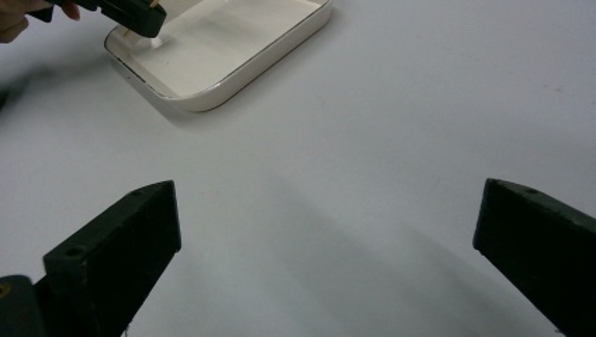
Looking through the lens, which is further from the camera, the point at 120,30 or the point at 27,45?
the point at 27,45

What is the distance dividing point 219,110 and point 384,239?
12.7cm

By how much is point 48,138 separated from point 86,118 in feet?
0.095

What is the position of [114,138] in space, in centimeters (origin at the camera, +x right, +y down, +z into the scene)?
(-12.0, -2.0, 20.0)

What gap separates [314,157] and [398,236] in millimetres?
56

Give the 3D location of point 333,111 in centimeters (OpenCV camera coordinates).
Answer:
(2.0, -3.2, 17.1)

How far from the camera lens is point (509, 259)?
76 mm

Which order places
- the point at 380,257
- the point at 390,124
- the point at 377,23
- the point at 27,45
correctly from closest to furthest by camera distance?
1. the point at 380,257
2. the point at 390,124
3. the point at 377,23
4. the point at 27,45

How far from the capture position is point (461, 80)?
165 mm

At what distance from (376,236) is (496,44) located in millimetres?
140

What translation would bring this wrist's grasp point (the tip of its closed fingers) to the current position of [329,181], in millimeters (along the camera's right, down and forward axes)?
(6, 0, 33)

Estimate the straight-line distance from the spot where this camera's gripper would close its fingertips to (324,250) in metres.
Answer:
0.031

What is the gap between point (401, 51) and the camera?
0.621 feet

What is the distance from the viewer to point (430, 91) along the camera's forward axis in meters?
0.165

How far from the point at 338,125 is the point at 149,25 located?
0.564 ft

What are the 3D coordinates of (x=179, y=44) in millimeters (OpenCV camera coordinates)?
(-96, -101, 248)

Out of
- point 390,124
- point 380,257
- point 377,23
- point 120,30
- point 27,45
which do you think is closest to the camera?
point 380,257

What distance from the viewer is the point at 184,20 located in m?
0.272

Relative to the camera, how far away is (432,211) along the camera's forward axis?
127 mm

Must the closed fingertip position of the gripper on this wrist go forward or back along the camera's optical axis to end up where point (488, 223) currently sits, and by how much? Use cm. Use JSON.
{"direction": "back", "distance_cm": 3.0}

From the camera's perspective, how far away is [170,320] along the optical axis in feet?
0.405

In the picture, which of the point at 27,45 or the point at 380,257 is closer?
the point at 380,257

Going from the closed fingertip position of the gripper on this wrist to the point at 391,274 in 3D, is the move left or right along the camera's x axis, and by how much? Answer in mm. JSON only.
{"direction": "right", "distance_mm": 27}

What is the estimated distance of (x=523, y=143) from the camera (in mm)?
136

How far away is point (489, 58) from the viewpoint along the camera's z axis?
0.170 meters

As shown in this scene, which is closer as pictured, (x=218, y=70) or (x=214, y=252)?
(x=214, y=252)

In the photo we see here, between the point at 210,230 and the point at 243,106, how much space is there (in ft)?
0.274
